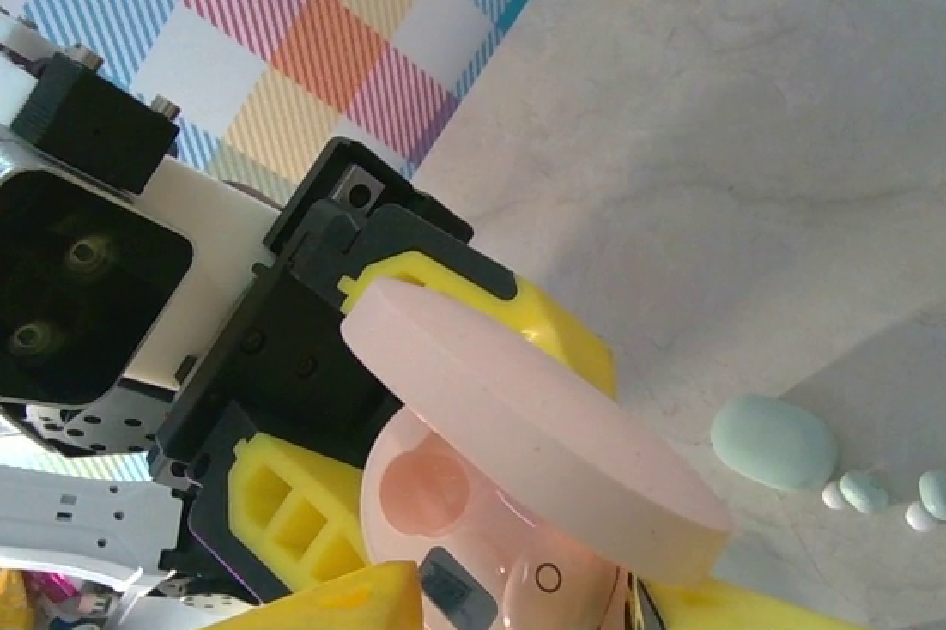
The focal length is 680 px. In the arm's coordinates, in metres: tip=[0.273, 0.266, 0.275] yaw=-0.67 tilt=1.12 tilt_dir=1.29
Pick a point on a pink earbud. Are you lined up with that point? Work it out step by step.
Pink earbud: at (560, 587)
Spot straight below the gripper: (534, 599)
Error right in the picture ≈ 0.003 m
Error up in the picture ≈ 0.001 m
Picture right, in the arm's axes = (cos(yaw), sin(yaw)) = (cos(-0.67), sin(-0.67)) = (0.784, -0.621)
Picture up, in the arm's axes = (-sin(yaw), cos(yaw)) = (0.621, 0.784)
Move = error right × picture right + error up × picture up = 0.003 × (0.784, -0.621) + 0.001 × (0.621, 0.784) = (0.003, -0.001) m
Target = tip + move = (0.273, 0.266) + (0.003, -0.001) = (0.276, 0.265) m
Length of the move = √(0.003² + (-0.001)²) = 0.003 m
Lined up (within 0.02 m)? 0.003 < 0.02, so yes
